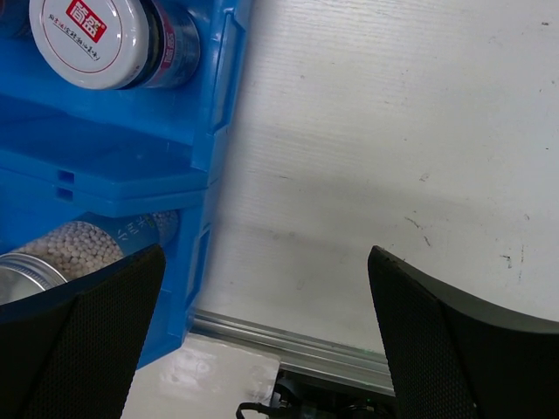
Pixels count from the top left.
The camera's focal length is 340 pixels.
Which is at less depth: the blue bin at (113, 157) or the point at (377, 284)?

The point at (377, 284)

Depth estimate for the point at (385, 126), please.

About 26.4 cm

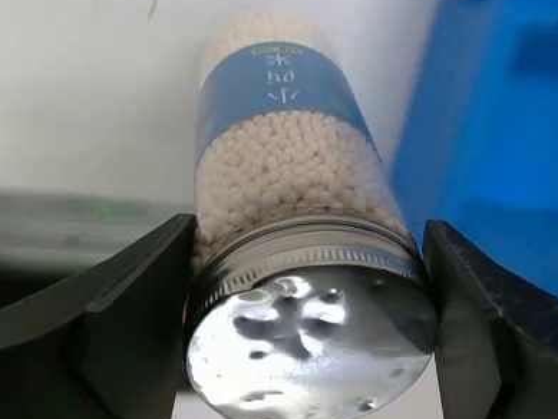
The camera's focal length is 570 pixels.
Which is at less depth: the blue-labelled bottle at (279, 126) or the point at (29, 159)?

The blue-labelled bottle at (279, 126)

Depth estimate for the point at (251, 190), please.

About 13.4 cm

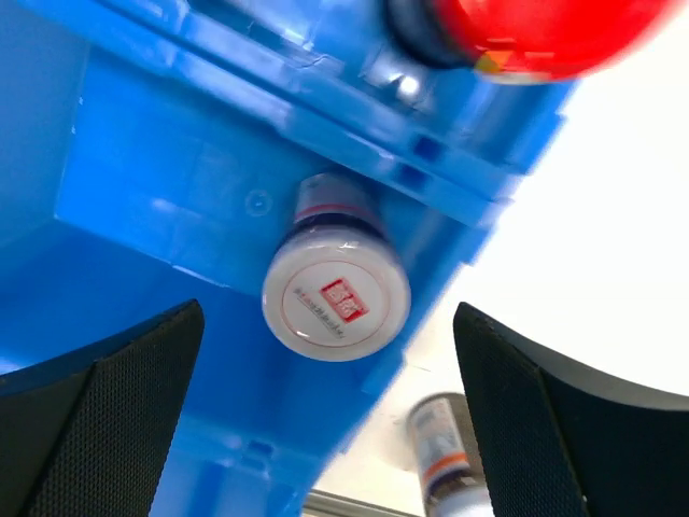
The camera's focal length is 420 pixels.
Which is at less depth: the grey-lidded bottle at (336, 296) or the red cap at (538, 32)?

The red cap

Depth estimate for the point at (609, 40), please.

About 9.7 cm

